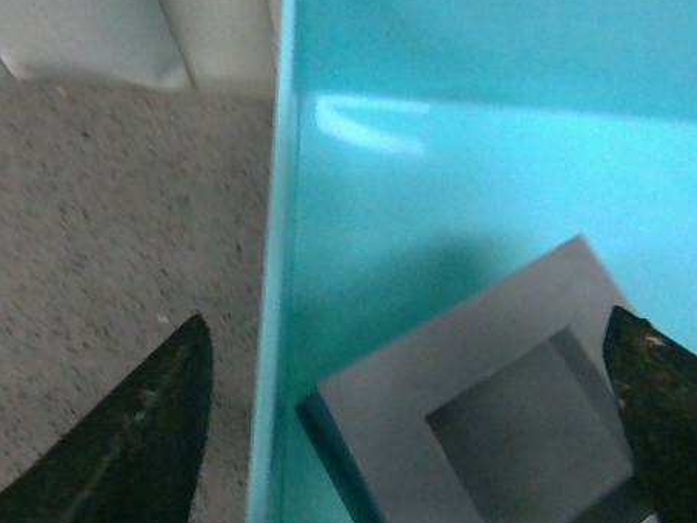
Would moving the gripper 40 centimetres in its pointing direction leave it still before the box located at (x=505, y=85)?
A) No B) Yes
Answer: A
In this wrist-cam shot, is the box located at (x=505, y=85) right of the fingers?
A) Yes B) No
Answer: A
